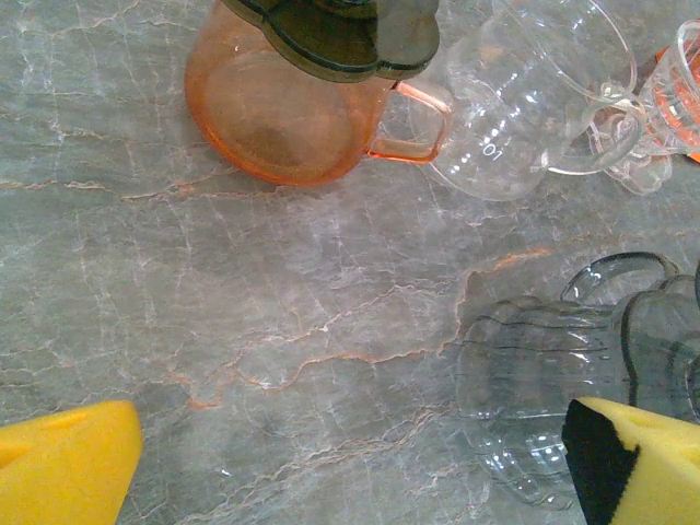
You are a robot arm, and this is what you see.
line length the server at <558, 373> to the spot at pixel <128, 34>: 26.7 cm
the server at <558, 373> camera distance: 18.2 cm
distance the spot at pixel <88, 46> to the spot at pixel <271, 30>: 13.0 cm
